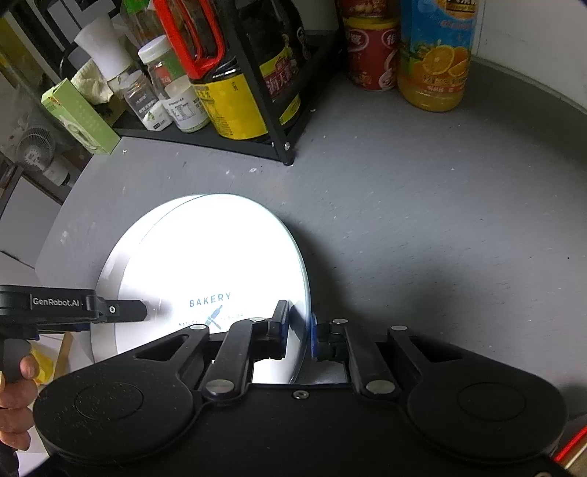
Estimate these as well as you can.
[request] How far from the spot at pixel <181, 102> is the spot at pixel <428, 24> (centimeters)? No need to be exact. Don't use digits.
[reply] twenty-seven centimetres
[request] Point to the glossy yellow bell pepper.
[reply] glossy yellow bell pepper not visible
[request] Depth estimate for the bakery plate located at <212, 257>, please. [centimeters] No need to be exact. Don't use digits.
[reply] nineteen centimetres
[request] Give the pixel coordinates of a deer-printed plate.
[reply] not in the image
